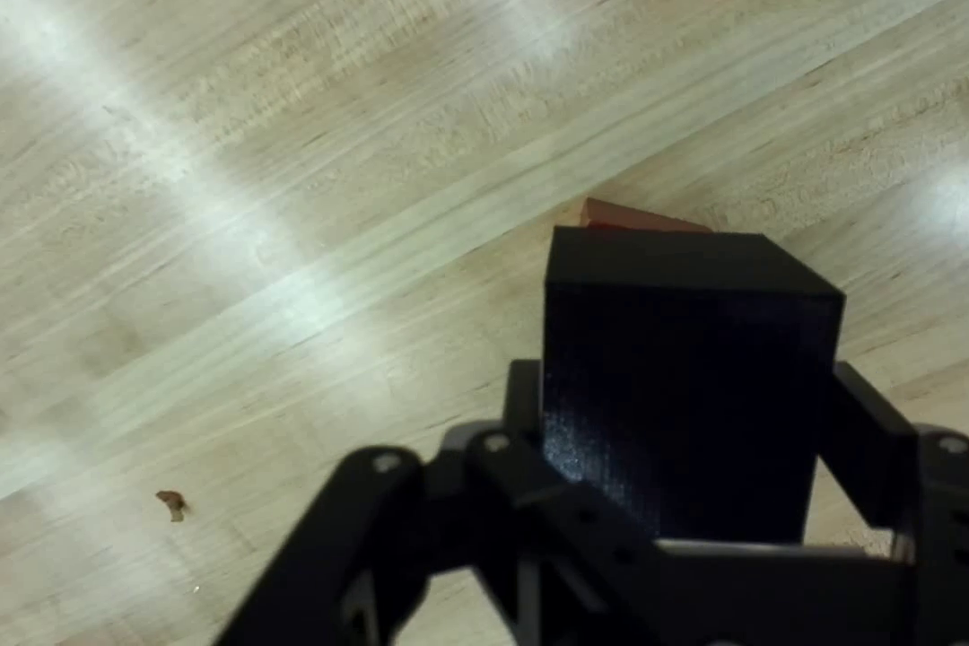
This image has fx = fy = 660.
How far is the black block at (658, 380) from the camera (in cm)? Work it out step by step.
Actual span ≈ 6.1 cm
Edge pixels: (543, 374), (825, 391)
Span in the image = sqrt((825 - 543)^2 + (391 - 374)^2) = 283 px
Distance from the camera = focal length * actual span / span in the image = 660 * 6.1 / 283 = 14.2 cm
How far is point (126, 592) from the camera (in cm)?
33.1
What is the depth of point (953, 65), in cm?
23.6
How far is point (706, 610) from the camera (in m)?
0.07
